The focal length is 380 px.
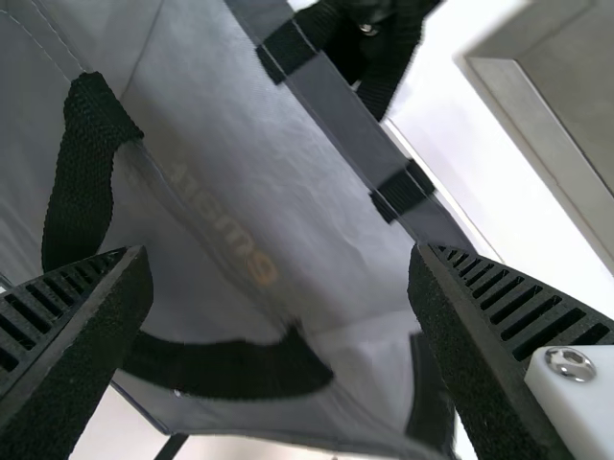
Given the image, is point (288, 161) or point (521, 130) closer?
point (288, 161)

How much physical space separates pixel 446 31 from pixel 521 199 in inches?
7.74

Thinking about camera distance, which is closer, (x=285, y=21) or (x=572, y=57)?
(x=285, y=21)

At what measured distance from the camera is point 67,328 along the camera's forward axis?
7.6 centimetres

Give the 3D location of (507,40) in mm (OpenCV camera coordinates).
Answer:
(169, -160, 316)

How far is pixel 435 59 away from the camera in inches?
14.14

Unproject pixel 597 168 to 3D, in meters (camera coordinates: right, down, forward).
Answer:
(0.274, -0.058, 0.353)

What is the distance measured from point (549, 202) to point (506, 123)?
0.104 metres

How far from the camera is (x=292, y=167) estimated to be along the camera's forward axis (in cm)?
26.5

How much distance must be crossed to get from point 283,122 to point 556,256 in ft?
1.216

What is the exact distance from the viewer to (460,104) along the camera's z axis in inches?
14.78

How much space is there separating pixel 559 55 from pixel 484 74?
0.191 ft

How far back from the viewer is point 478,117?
376mm

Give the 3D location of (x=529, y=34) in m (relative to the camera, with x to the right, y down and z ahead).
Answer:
(0.182, -0.161, 0.307)

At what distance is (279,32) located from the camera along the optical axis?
222mm

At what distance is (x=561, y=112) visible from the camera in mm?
334

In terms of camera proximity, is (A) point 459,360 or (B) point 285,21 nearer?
(A) point 459,360

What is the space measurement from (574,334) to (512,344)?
1.1 centimetres

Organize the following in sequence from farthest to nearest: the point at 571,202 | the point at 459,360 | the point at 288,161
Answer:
the point at 571,202 → the point at 288,161 → the point at 459,360

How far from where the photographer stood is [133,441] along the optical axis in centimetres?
42.7

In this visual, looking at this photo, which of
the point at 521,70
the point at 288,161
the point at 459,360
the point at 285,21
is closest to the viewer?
the point at 459,360

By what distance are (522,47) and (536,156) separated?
0.363ft

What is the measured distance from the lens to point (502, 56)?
325 millimetres
